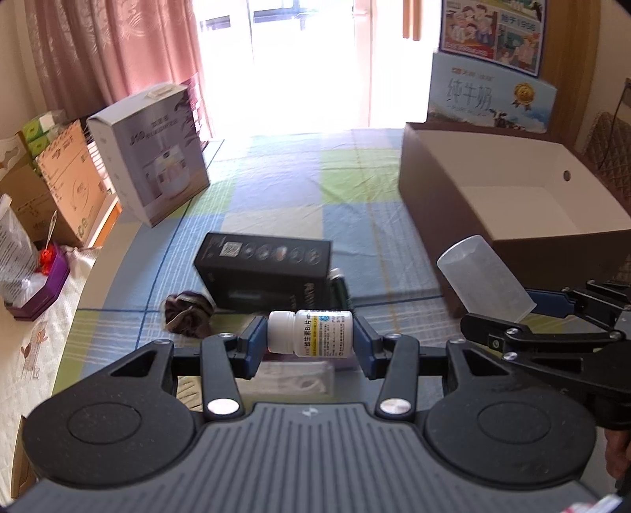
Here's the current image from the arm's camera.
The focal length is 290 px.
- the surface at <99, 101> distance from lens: 1097 mm
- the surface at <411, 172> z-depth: 376 mm
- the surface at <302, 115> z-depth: 1600 mm
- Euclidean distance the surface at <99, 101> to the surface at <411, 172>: 1594 mm
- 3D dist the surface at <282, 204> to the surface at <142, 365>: 376 mm
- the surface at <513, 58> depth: 385 mm
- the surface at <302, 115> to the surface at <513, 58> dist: 1360 mm
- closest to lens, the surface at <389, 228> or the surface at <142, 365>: the surface at <142, 365>
